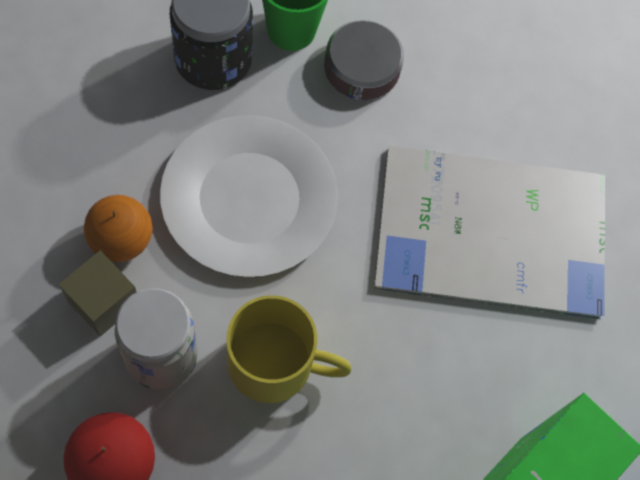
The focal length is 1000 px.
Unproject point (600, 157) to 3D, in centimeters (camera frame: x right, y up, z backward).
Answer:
(30.6, 9.0, -108.7)

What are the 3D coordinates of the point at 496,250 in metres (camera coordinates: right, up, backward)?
(0.181, -0.011, -1.025)

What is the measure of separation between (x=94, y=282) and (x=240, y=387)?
0.169 m

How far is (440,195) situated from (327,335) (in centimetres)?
19.2

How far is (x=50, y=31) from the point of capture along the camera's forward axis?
1094mm

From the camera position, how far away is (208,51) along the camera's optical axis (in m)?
1.005

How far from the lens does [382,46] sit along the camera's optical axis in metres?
1.078

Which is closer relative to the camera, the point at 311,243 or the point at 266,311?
the point at 266,311

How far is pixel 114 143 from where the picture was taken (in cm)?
104.9

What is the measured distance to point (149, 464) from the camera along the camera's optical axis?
879 millimetres

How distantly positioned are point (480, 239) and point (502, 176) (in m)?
0.078

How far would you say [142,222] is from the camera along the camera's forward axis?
96.3cm

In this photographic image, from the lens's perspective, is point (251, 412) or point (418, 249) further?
point (418, 249)

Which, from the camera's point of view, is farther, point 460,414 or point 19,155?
point 19,155

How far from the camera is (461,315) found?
1.007 metres

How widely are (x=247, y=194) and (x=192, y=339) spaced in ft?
0.669

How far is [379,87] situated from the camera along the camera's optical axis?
1.067m
